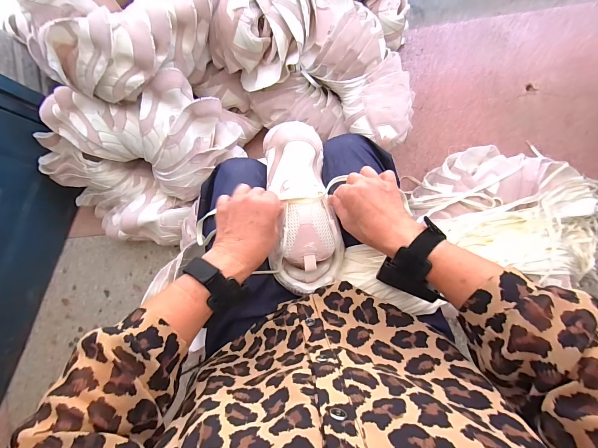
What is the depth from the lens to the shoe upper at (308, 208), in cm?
43.3
